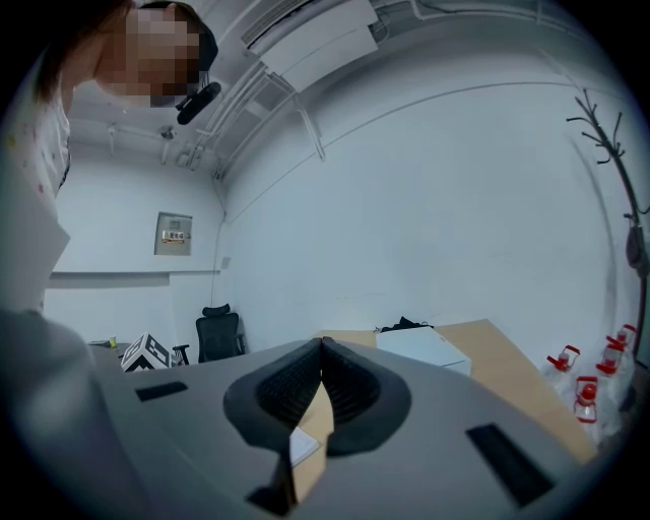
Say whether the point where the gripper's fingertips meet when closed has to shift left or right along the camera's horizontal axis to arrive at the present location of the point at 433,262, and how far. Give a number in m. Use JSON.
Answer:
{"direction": "right", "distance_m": 0.544}

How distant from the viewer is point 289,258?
1.192 metres

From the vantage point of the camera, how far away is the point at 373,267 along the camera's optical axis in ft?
2.766

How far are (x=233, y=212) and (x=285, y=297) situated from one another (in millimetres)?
1410

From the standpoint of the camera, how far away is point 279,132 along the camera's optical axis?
1.359m

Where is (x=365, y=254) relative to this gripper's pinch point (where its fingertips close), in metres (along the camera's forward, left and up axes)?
(0.764, -0.238, 0.091)

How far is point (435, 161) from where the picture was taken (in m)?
0.645

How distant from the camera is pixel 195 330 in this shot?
4.524 feet

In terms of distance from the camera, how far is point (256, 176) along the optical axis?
5.014ft

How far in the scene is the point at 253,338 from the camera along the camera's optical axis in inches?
58.95

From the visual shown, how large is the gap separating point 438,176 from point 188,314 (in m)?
2.528

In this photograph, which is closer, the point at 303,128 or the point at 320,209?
the point at 320,209

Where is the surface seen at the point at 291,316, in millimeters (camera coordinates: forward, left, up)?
(1175, 266, -445)

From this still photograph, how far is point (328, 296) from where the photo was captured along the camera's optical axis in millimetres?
995

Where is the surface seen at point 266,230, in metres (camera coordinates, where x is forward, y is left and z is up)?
(1.375, 0.551, 0.291)

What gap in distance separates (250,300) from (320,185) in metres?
1.312

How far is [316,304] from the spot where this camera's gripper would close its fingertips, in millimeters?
974

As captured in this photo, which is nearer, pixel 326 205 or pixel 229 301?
pixel 326 205

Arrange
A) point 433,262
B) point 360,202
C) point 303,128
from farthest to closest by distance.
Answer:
point 303,128, point 360,202, point 433,262

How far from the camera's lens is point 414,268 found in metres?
0.722

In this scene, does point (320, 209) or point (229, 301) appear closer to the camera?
point (320, 209)

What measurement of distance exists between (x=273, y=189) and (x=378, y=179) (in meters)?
0.980

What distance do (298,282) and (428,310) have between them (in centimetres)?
86.9

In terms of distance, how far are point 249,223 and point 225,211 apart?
0.753 m

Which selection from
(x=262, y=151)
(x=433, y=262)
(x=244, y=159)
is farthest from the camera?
(x=244, y=159)

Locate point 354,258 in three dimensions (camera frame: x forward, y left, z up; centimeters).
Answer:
(90.3, -17.8, 1.5)

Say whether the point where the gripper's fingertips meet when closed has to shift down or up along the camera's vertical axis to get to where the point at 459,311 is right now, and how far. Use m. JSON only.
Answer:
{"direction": "down", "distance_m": 0.193}
